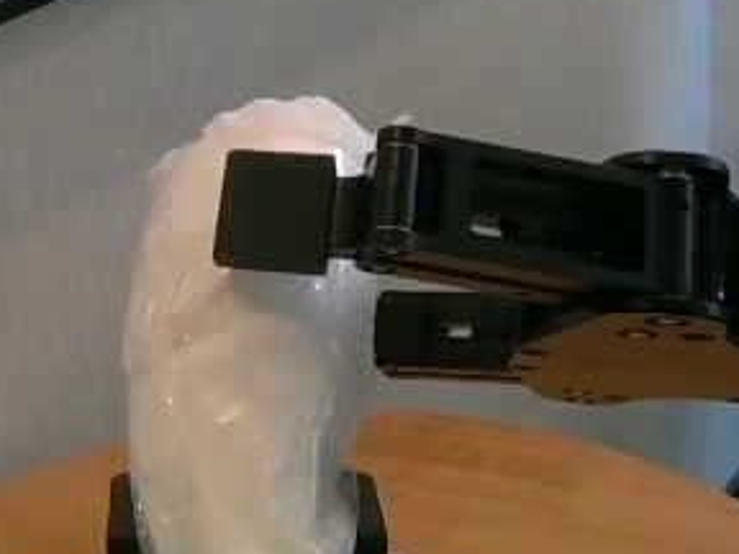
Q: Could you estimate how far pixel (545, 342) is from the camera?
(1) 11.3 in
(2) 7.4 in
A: (2) 7.4 in
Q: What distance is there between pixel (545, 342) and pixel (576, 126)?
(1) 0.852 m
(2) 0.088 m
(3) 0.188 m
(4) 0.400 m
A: (1) 0.852 m
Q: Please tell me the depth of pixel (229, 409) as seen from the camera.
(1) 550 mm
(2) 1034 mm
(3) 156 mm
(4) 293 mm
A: (3) 156 mm
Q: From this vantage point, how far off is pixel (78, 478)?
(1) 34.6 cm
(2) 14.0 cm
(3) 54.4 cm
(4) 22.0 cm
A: (3) 54.4 cm
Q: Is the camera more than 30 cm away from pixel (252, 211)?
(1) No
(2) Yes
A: (1) No
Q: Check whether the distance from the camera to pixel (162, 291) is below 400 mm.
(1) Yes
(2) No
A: (1) Yes
